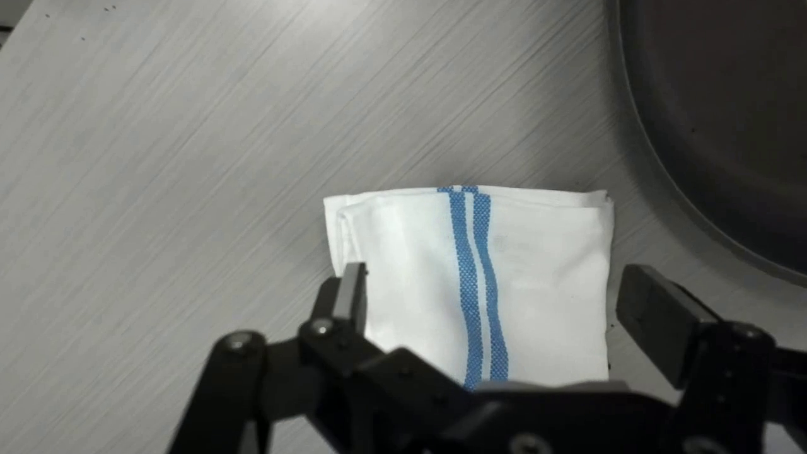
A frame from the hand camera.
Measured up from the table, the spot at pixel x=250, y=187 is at 0 mm.
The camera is 274 mm above the table.
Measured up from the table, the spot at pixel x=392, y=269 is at 34 mm.
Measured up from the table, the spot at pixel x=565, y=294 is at 20 mm.
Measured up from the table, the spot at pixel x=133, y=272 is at 0 mm.
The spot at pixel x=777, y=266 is 67 mm above the table.
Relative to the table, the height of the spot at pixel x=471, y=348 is 43 mm.
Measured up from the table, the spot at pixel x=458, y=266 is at 37 mm.
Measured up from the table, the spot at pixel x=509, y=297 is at 27 mm.
